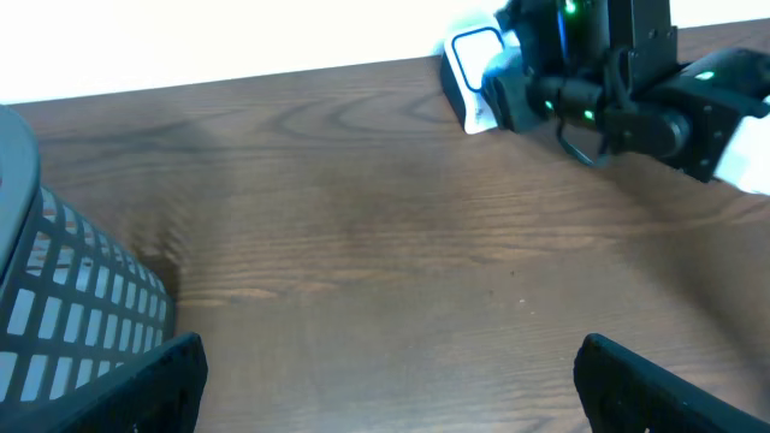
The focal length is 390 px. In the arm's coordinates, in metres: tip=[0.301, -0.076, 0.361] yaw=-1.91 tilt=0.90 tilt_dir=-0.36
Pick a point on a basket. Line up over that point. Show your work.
Basket: at (87, 304)
Where the gripper would land: (377, 390)
Offset right in the image ≈ -0.219 m
Offset up in the image ≈ 0.052 m
Image right, in the arm's axes = (cos(yaw), sin(yaw)) = (cos(-1.91), sin(-1.91)) = (-0.333, -0.943)
Image up, in the arm's axes = (-sin(yaw), cos(yaw)) = (0.943, -0.333)
Move = offset right × image right + offset up × image up = -0.219 × (-0.333, -0.943) + 0.052 × (0.943, -0.333) = (0.122, 0.189) m
Target = tip + move = (0.301, -0.076) + (0.122, 0.189) = (0.423, 0.113) m
Distance to move = √(0.122² + 0.189²) = 0.225 m
Lined up to begin with (within 0.02 m)? 0.225 ≥ 0.02, so no
